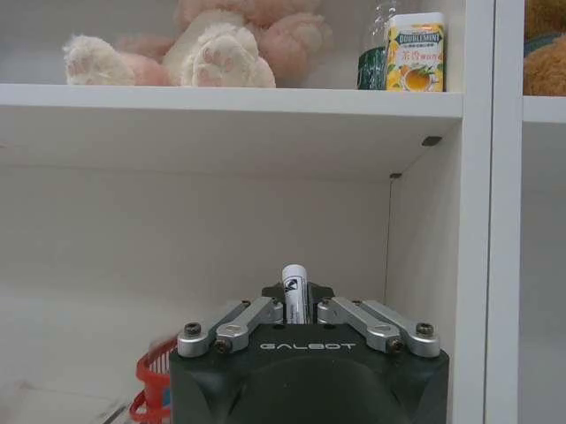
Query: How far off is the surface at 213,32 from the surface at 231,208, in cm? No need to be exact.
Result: Approximately 25 centimetres
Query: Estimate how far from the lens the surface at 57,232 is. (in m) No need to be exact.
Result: Approximately 0.52 metres
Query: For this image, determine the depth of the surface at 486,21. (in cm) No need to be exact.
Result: Approximately 24 centimetres
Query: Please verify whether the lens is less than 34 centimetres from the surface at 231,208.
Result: No
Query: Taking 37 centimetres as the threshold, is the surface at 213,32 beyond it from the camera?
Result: No
